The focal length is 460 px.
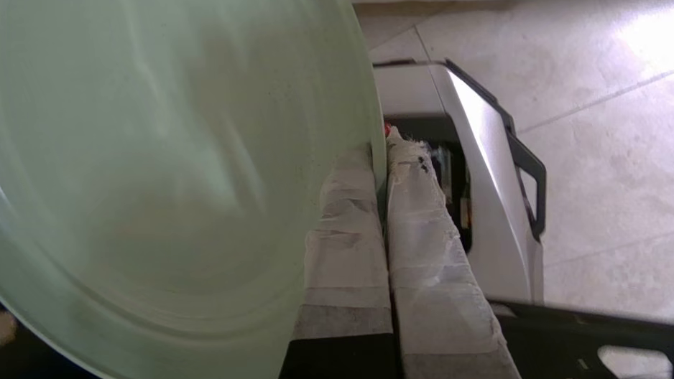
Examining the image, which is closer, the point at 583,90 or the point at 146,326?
the point at 146,326

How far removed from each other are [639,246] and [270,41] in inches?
44.13

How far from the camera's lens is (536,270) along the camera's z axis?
908 mm

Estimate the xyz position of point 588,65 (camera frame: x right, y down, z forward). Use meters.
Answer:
(0.529, -0.262, 0.955)

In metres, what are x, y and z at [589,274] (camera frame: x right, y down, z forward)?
(0.591, 0.199, 1.071)

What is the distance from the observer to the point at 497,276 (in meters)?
0.919

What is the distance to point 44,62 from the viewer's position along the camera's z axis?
0.595 ft

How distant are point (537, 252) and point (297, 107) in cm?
85.7

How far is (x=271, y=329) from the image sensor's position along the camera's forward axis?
0.179 metres

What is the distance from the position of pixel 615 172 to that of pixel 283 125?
1035 millimetres

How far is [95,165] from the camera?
0.646 ft

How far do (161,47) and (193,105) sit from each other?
0.080 feet

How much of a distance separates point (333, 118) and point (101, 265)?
127 millimetres

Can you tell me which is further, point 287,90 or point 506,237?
point 506,237

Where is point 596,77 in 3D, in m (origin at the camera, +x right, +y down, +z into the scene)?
(0.547, -0.236, 0.957)

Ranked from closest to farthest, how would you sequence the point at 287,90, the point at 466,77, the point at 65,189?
1. the point at 287,90
2. the point at 65,189
3. the point at 466,77

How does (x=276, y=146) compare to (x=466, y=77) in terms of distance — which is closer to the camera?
(x=276, y=146)

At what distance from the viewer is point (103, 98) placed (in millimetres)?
189

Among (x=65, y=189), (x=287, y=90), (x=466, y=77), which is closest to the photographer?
(x=287, y=90)

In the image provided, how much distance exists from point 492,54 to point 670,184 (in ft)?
1.527

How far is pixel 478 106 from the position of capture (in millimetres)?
836

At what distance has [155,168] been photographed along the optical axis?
7.72 inches

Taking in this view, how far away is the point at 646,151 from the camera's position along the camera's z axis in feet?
3.147
